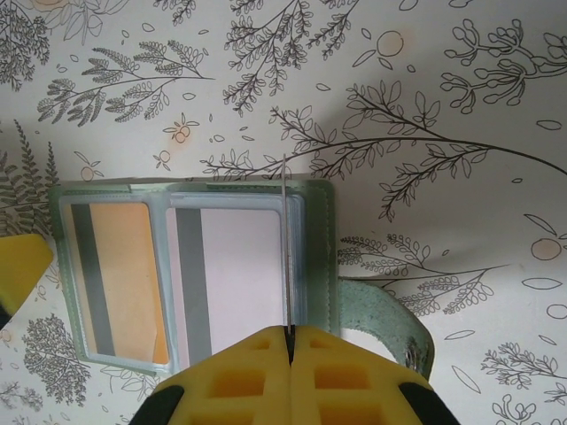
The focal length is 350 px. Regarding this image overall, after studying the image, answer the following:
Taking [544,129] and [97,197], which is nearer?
[544,129]

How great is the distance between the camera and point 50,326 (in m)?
0.22

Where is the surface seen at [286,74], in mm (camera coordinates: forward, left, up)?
(138, 0, 55)

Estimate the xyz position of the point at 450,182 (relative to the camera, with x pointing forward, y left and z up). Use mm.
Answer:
(124, -59, 11)

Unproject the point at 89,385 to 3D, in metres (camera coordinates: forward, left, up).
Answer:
(0.214, 0.123, -0.108)

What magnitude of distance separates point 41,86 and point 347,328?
20.0 cm

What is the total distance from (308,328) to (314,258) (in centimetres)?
5.9

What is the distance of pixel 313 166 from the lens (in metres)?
0.14

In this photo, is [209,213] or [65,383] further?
[65,383]

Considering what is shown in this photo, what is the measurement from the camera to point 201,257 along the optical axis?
15.6cm

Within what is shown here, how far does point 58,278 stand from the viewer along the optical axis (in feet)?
0.68

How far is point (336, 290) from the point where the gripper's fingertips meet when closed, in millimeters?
55

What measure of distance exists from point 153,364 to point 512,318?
0.17m

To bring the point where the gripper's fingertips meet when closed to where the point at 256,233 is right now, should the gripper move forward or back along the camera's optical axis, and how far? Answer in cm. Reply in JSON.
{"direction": "forward", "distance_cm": 5.2}

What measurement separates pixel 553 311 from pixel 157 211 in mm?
165

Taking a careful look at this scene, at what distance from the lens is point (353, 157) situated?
13.4cm

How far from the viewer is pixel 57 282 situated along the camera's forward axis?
207 millimetres

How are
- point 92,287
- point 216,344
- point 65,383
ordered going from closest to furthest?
point 216,344 < point 92,287 < point 65,383

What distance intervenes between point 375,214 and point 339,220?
14 millimetres

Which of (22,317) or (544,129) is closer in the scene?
(544,129)

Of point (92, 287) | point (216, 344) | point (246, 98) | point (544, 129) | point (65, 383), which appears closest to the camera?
point (544, 129)

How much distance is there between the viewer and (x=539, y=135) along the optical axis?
11.3cm

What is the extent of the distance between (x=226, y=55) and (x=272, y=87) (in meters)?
0.03

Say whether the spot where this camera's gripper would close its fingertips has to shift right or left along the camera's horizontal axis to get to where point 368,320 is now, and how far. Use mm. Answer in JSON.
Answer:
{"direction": "right", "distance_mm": 33}

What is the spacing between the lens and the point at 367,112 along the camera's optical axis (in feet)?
0.43

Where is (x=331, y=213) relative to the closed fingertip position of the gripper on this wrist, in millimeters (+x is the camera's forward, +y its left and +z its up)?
(47, -17, 35)

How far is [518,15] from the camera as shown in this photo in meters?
0.11
